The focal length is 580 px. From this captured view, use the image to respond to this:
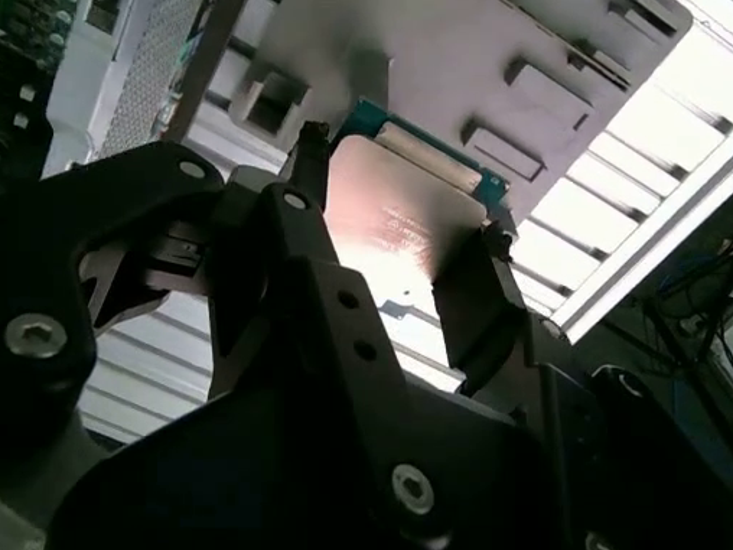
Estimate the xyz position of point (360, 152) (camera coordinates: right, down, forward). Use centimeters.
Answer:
(-0.2, -2.9, 13.4)

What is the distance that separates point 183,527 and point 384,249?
0.334 ft

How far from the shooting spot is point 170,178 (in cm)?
10.0

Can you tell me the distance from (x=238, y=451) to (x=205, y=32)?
330 mm

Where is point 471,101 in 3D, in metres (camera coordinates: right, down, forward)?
(0.068, -0.112, 0.368)

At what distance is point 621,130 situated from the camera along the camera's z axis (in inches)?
15.08

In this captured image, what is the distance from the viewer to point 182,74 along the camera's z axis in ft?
1.130

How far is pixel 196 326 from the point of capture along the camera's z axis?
49.1 cm

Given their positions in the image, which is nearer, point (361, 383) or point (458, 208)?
point (361, 383)

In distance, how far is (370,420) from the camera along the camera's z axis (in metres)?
0.068

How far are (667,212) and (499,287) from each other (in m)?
0.343

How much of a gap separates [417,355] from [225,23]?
1.003 ft

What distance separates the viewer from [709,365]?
3.812 ft

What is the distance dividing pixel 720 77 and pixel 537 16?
128 mm

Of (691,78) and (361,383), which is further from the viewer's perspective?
(691,78)

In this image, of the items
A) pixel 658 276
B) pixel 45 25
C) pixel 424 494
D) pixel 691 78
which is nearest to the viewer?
pixel 424 494

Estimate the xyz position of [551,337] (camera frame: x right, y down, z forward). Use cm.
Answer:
(3.8, 1.3, 11.9)

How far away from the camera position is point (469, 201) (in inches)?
5.61

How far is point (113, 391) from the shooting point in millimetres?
538

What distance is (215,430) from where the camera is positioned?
6.8cm

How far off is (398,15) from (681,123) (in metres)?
0.202

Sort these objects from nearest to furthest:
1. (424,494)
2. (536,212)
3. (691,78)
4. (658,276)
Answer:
(424,494)
(691,78)
(536,212)
(658,276)

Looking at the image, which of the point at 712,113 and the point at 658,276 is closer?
the point at 712,113
